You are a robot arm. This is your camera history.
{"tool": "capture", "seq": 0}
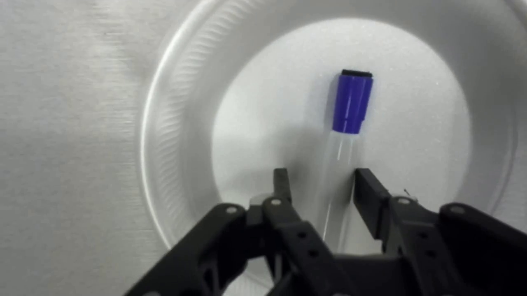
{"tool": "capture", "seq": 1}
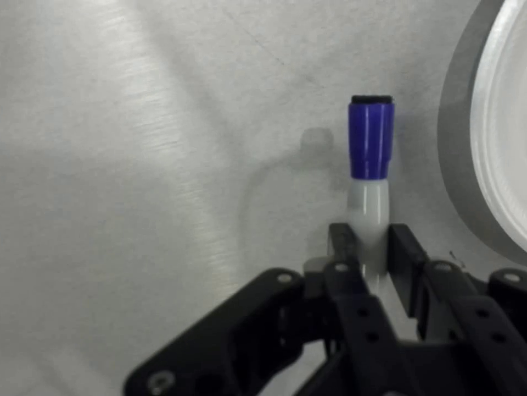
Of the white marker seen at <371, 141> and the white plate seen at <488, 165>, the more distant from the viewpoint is the white plate.
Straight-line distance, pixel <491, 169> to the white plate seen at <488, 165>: 0.003 metres.
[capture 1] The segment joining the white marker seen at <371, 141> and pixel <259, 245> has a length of 0.127 metres.
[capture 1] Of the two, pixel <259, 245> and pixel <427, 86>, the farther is pixel <259, 245>.
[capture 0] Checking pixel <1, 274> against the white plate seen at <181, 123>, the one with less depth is the white plate seen at <181, 123>.
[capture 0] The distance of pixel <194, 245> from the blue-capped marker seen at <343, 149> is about 0.110 metres.
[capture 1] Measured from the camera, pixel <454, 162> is 0.236 metres away.
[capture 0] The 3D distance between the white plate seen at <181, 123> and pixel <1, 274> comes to 0.168 metres.
